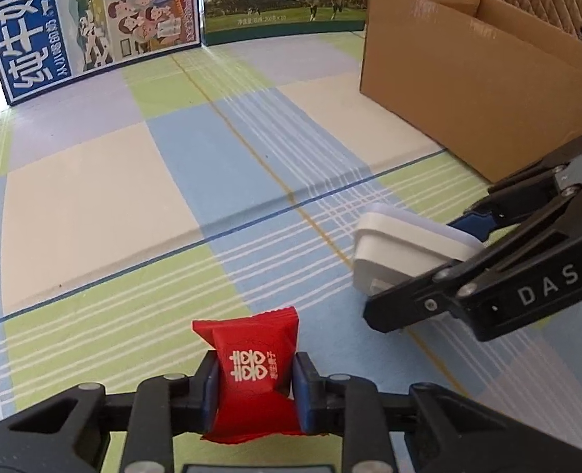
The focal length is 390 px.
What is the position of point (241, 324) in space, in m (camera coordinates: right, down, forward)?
(-0.020, 0.036, 0.154)

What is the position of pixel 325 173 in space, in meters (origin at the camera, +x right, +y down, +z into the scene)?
(0.028, -0.049, 0.304)

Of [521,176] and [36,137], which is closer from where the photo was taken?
[521,176]

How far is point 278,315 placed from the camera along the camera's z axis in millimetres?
165

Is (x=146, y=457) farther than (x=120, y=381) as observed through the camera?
No

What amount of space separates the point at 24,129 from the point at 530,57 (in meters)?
0.485

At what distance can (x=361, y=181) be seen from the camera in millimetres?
302

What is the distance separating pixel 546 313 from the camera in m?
0.101

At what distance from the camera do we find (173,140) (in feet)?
1.077

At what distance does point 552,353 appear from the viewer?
7.83 inches

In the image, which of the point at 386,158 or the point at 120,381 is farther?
the point at 386,158

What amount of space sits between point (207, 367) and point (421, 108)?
319 mm

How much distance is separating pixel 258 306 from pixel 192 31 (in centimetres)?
43.4

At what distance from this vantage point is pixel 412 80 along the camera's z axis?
13.36 inches

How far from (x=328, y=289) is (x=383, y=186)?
112 mm

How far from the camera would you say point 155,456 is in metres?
0.061

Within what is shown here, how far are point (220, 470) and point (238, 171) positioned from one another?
26.3 centimetres

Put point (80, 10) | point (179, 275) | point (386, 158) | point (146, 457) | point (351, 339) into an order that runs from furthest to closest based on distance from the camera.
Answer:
point (80, 10), point (386, 158), point (179, 275), point (351, 339), point (146, 457)

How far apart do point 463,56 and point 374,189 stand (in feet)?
0.461

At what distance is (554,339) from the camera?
0.206m

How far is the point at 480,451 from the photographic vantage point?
59 millimetres

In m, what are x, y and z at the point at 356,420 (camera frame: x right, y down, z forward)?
(0.015, 0.040, 0.077)

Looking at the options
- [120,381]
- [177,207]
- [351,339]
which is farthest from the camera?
[177,207]
